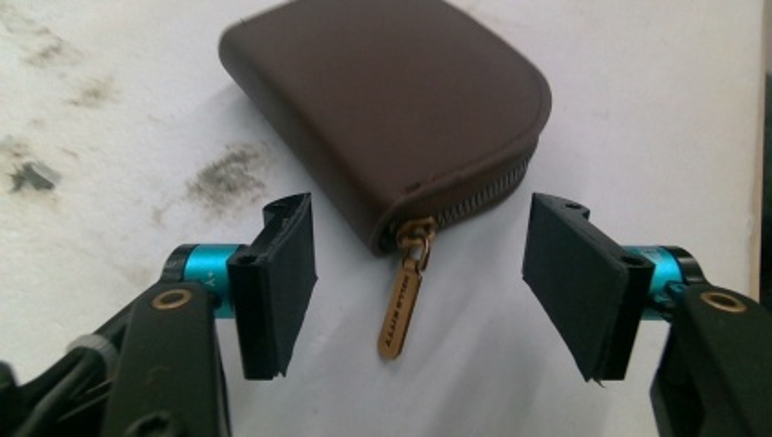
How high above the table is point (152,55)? It's 0 cm up.
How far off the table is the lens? It's 11 cm up.
